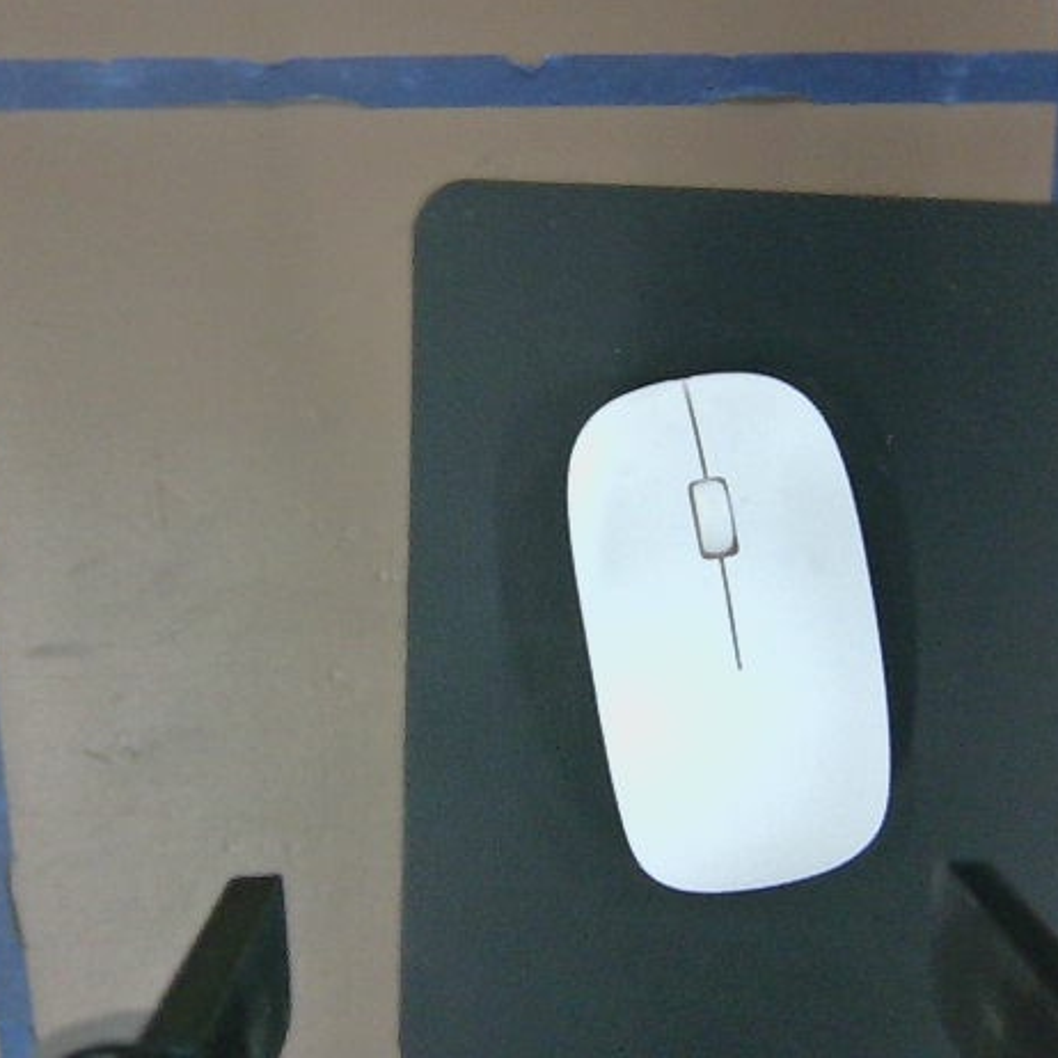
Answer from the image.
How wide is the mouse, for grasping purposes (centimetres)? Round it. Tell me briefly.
About 6 cm, judging by the image.
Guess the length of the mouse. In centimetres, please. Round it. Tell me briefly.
Estimated 11 cm.
